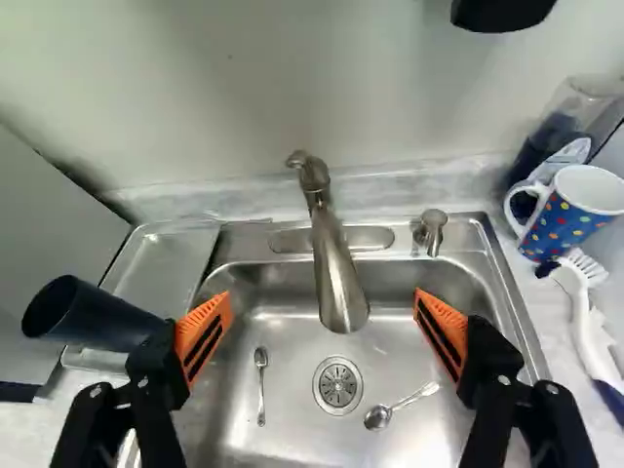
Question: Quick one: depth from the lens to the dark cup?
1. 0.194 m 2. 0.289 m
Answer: 2

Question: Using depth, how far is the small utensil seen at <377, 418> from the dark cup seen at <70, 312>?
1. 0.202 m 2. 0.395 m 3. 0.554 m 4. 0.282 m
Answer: 3

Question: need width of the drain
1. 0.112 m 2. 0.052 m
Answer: 1

